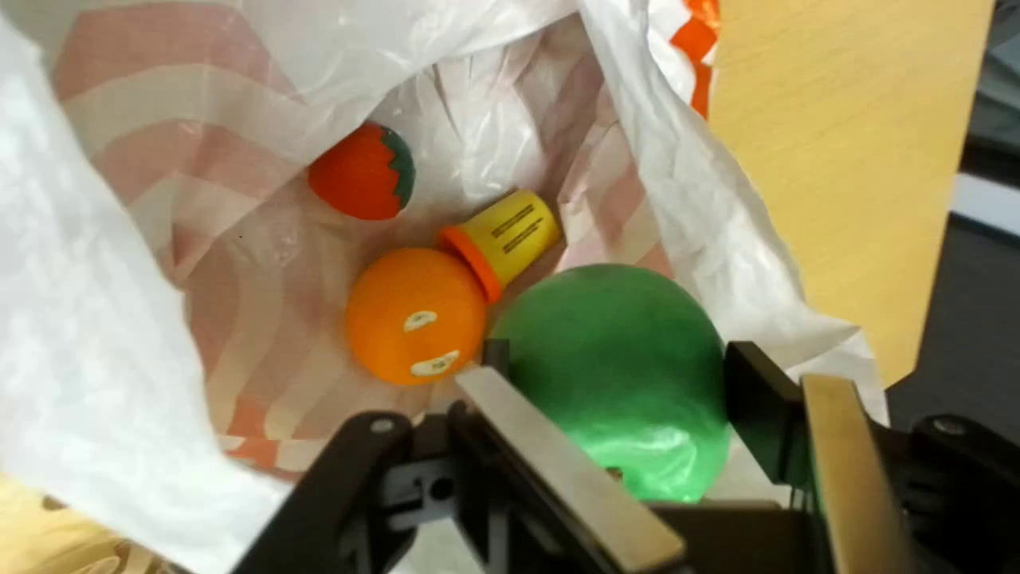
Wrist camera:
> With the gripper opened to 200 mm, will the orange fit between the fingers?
Yes.
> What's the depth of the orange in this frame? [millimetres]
About 309 mm from the camera.
